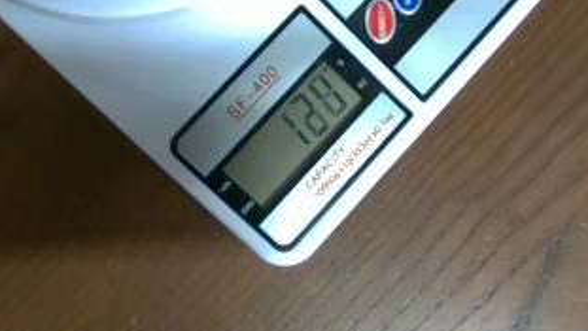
<question>Along its longest axis, how long is the display, in cm?</question>
<answer>~5 cm.</answer>
<question>need width of the display
In cm, please.</question>
<answer>~2 cm.</answer>
